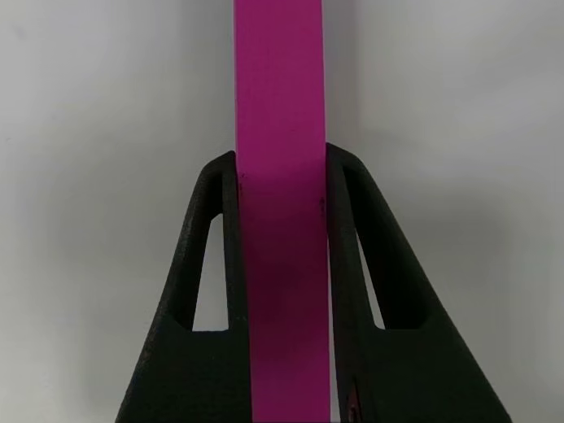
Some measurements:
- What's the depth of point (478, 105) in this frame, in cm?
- 13.9 cm
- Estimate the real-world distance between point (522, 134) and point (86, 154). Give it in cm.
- 11.3 cm
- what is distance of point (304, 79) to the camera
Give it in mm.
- 118 mm
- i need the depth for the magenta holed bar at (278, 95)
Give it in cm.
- 11.8 cm
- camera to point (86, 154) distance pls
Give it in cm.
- 13.5 cm
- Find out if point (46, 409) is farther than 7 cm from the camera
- Yes
